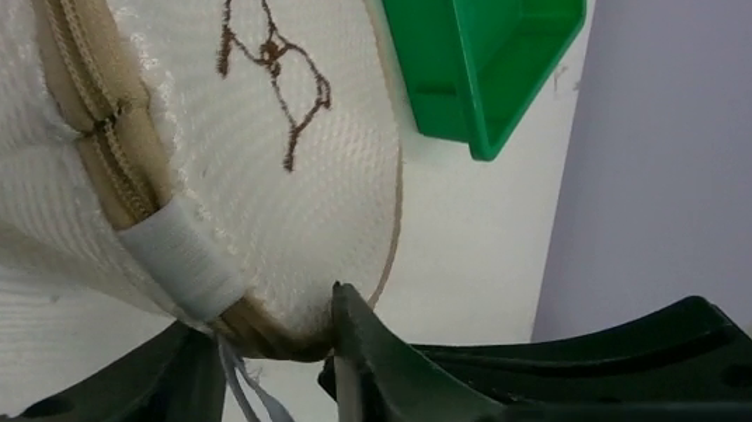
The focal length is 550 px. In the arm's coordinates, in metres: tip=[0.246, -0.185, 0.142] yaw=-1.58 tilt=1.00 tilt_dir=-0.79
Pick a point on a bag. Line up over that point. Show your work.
Bag: pixel (125, 83)
Where the gripper would land: (290, 293)
Offset right in the picture ≈ -0.049 m
Offset up in the picture ≈ 0.055 m
Picture right, in the arm's axes = (cos(yaw), sin(yaw)) = (cos(-1.58), sin(-1.58)) = (-0.009, -1.000)
Picture up, in the arm's axes = (-sin(yaw), cos(yaw)) = (1.000, -0.009)
Move = offset right × picture right + offset up × picture up = -0.049 × (-0.009, -1.000) + 0.055 × (1.000, -0.009) = (0.055, 0.049) m
Target = tip + move = (0.246, -0.185) + (0.055, 0.049) = (0.301, -0.136) m
Distance to move = √(0.055² + 0.049²) = 0.074 m
Lined up to begin with (within 0.02 m)? 0.074 ≥ 0.02, so no
